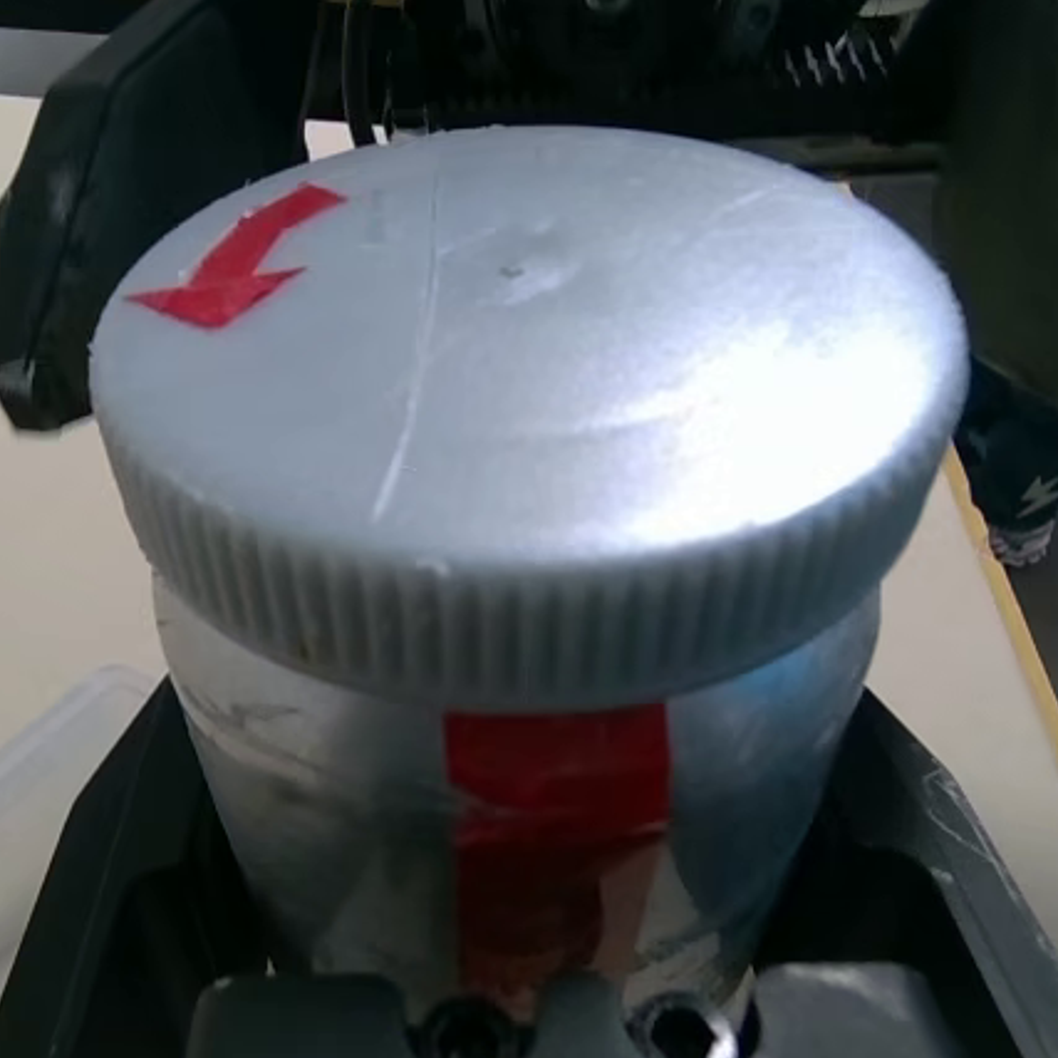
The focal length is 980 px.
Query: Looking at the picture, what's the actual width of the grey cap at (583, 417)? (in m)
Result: roughly 0.054m
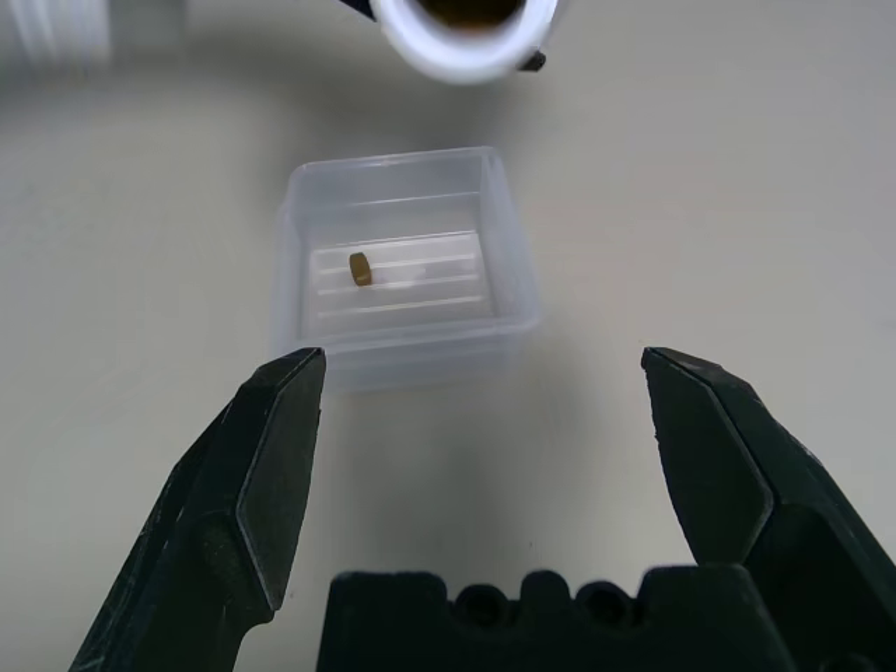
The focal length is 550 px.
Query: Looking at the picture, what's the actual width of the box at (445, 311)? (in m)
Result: roughly 0.120m
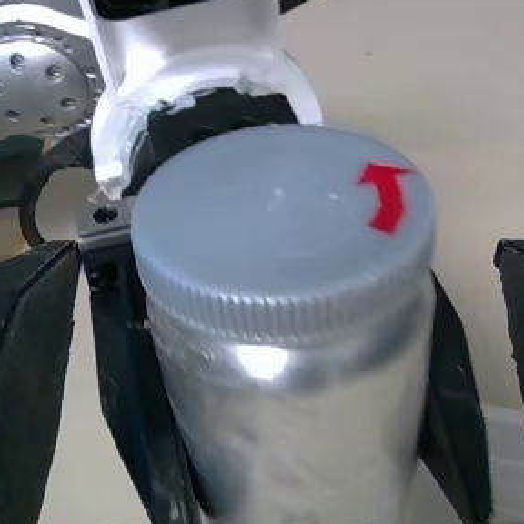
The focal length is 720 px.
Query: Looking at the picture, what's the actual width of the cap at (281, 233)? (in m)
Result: roughly 0.048m
